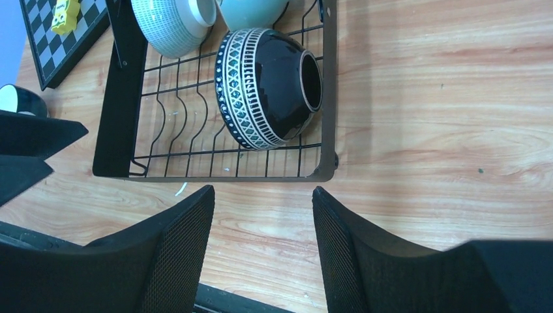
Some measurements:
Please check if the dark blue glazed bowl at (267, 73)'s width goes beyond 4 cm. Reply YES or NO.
YES
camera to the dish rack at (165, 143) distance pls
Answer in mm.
~395 mm
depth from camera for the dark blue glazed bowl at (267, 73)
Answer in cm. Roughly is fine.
~21 cm
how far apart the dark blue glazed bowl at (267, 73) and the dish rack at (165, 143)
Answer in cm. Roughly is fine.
~24 cm
